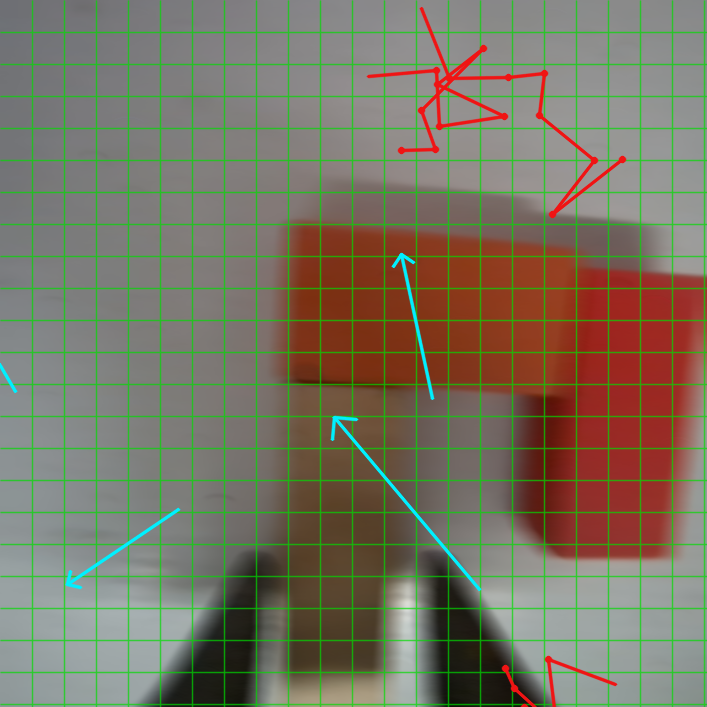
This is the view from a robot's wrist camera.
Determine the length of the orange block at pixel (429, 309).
About 5.9 cm.
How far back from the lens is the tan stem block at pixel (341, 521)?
About 8.4 cm.
